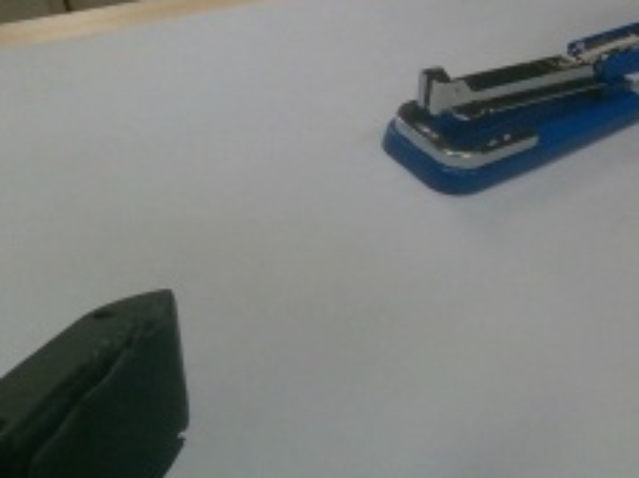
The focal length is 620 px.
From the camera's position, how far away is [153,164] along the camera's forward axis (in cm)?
27.8

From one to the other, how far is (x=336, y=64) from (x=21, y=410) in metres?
0.314

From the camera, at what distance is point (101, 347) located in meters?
0.076

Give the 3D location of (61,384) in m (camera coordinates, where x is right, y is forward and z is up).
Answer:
(-0.027, 0.068, -0.016)

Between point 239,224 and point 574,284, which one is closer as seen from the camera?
point 574,284

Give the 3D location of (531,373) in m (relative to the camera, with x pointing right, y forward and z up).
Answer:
(0.065, 0.182, -0.041)

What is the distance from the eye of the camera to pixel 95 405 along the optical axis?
0.233ft

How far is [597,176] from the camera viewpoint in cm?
26.4

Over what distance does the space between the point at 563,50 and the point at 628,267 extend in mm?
201

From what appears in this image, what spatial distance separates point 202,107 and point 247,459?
19.9cm

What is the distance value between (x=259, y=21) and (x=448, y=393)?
0.297m

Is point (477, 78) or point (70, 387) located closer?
point (70, 387)

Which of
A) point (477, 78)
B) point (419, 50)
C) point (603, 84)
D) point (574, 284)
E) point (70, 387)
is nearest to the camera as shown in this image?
point (70, 387)

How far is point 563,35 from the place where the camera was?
388 millimetres

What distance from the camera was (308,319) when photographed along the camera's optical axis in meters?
0.203

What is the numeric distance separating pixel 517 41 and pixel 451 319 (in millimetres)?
246

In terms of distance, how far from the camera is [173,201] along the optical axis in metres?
0.255

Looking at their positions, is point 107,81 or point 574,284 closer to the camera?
point 574,284

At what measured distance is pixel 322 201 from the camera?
0.830 feet

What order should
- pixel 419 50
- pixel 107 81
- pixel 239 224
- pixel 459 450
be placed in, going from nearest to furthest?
1. pixel 459 450
2. pixel 239 224
3. pixel 107 81
4. pixel 419 50

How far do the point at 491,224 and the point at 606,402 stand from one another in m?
0.088

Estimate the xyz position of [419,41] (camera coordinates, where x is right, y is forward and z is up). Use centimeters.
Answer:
(6.2, 37.9, 12.0)

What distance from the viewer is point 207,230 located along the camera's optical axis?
0.789ft
